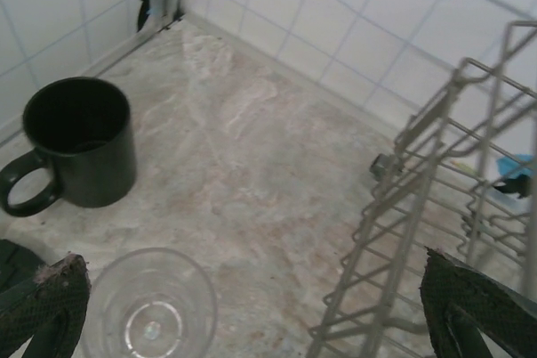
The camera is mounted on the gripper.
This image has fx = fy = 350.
**Question:** right of the claw: the black mug? Return a boolean.
**Answer:** false

**Question:** What's the remaining forward stroke to the black mug? No need to be exact.
**Answer:** ~230 millimeters

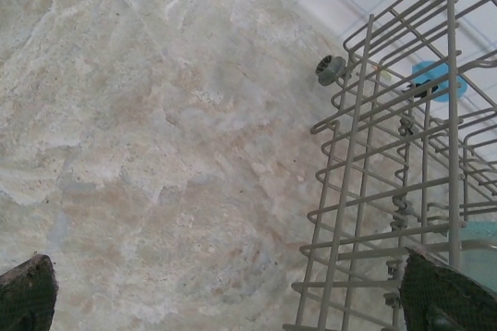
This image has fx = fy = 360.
**Question:** right of the claw: the dish rack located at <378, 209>? Return a boolean.
**Answer:** true

**Question:** What's the remaining forward stroke to the dish rack? No need to be exact.
**Answer:** ~252 millimeters

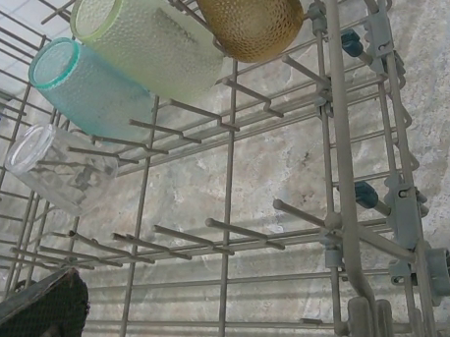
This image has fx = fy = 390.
**Question:** right of the claw: the teal tumbler located at <72, 76>? Return a boolean.
**Answer:** false

**Question:** What's the remaining forward stroke to the teal tumbler located at <72, 76>? No need to be exact.
**Answer:** ~253 millimeters

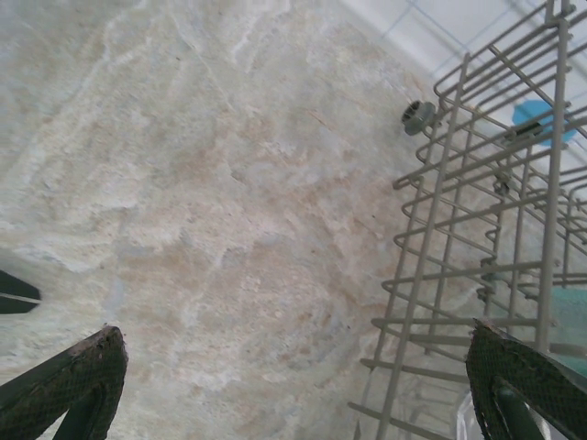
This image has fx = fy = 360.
**Question:** right of the claw: the dish rack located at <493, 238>? Return a boolean.
**Answer:** true

**Question:** What's the remaining forward stroke to the dish rack? No need to be exact.
**Answer:** ~275 millimeters

